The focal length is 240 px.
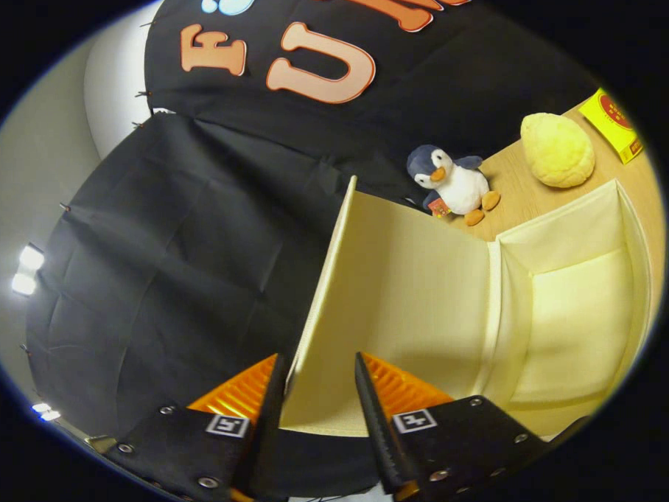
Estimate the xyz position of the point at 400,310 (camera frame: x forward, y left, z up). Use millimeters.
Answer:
(192, -56, -57)

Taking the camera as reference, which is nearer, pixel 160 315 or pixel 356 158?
pixel 160 315

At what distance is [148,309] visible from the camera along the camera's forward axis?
62.8 centimetres

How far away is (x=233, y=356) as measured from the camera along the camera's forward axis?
70.2 cm

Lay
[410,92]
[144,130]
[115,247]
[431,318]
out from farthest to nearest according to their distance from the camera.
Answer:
[144,130] → [115,247] → [410,92] → [431,318]

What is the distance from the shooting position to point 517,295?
250mm

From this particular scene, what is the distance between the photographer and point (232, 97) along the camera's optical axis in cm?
66.1

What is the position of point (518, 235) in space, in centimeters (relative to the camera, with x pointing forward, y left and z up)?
(25.1, -24.4, 2.5)

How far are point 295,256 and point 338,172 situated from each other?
412 mm

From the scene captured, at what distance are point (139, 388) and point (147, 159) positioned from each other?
1.06m

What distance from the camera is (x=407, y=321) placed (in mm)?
190

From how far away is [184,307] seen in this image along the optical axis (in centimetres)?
68.3

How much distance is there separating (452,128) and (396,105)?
185 mm

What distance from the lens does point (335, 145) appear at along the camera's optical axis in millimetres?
836

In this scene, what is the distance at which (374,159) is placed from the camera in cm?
85.3

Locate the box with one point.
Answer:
[573,329]

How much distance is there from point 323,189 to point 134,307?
2.882 ft

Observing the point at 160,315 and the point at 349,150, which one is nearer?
the point at 160,315
